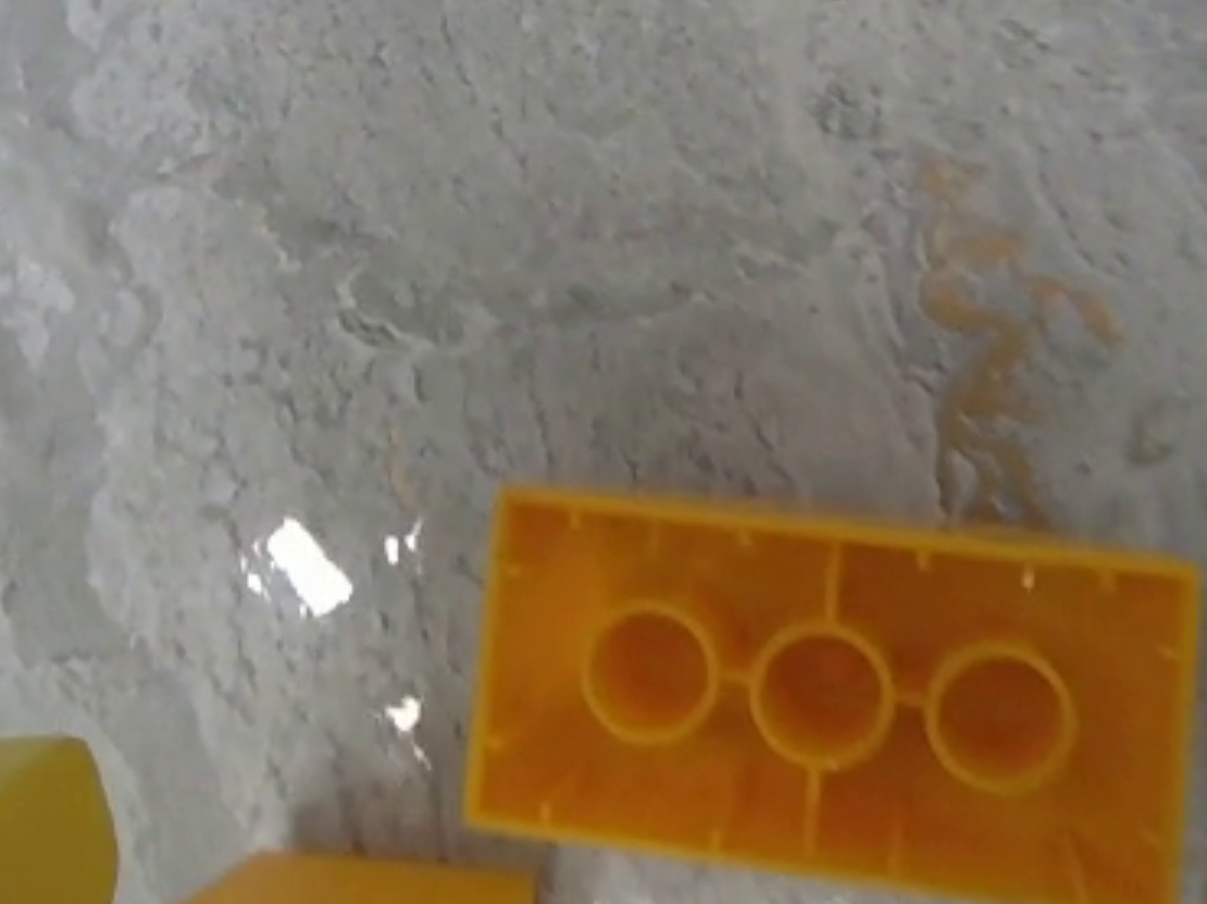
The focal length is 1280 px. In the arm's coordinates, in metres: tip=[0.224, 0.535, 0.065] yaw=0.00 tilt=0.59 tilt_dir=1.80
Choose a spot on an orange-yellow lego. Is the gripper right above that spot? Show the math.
Orange-yellow lego: at (934, 709)
Spot straight below the gripper: (772, 720)
Gap right in the picture ~ 0.015 m
Gap up in the picture ~ 0.001 m
Picture right, in the arm's axes = (cos(yaw), sin(yaw)) = (cos(0.00), sin(0.00)) = (1.000, 0.000)
Picture up, in the arm's axes = (-sin(yaw), cos(yaw)) = (0.000, 1.000)
Move = gap right * picture right + gap up * picture up = 0.015 * (1.000, 0.000) + 0.001 * (0.000, 1.000) = (0.015, 0.001) m
Target = tip + move = (0.224, 0.535) + (0.015, 0.001) = (0.239, 0.536) m
Length of the move = sqrt(0.015**2 + 0.001**2) = 0.015 m
Lined up (within 0.02 m)? 0.015 < 0.02, so yes
